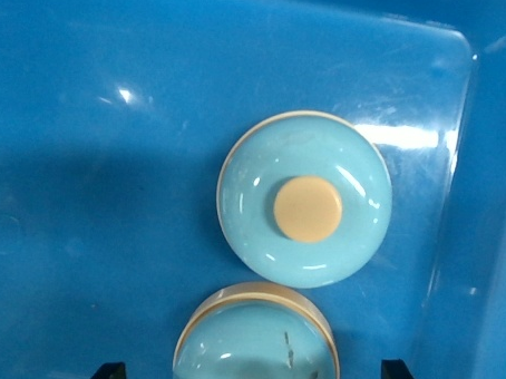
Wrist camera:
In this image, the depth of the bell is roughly 0.126 meters.
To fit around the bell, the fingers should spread 0.058 meters.
